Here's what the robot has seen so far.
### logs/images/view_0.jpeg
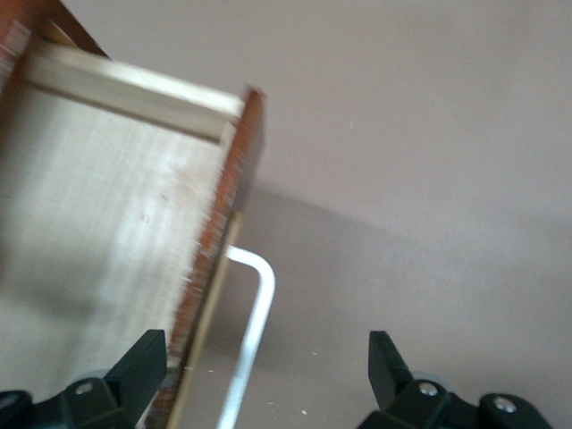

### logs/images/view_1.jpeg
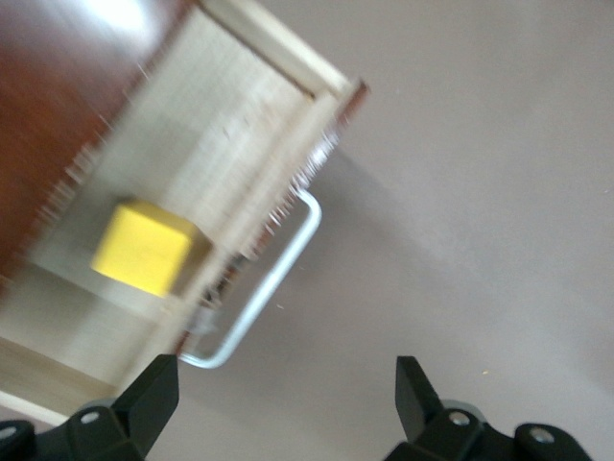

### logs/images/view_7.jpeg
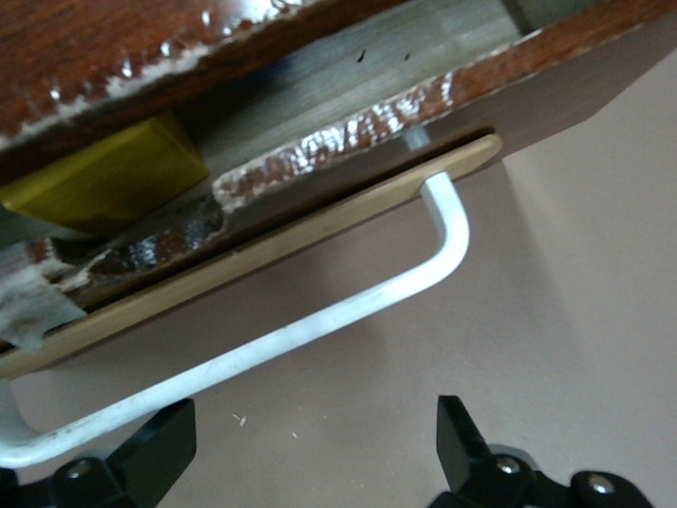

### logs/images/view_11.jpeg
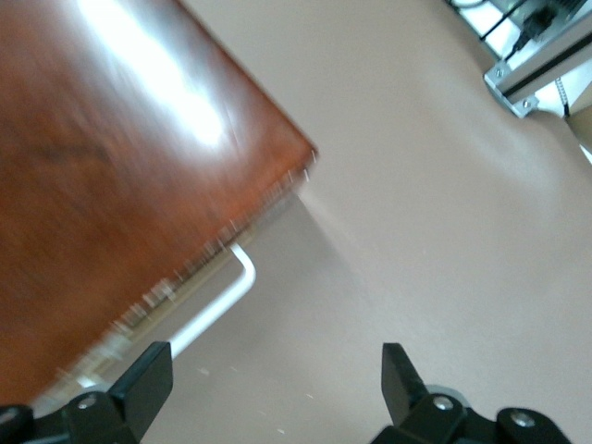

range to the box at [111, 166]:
24.4 cm
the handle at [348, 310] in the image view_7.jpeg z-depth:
13.2 cm
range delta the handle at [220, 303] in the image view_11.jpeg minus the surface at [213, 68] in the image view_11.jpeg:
19.2 cm
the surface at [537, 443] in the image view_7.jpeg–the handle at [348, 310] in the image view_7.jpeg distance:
20.2 cm
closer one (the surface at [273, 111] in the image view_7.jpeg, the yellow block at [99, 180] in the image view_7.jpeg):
the yellow block at [99, 180] in the image view_7.jpeg
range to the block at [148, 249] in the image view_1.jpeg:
25.5 cm
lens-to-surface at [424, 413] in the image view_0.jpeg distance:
9.4 cm
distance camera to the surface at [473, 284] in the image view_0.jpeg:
34.4 cm
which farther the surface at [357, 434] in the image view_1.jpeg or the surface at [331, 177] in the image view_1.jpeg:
the surface at [357, 434] in the image view_1.jpeg
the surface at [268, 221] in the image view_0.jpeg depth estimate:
35.3 cm
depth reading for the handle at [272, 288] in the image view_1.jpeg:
45.0 cm
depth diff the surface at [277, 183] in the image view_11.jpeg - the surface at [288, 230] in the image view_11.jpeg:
-20.8 cm
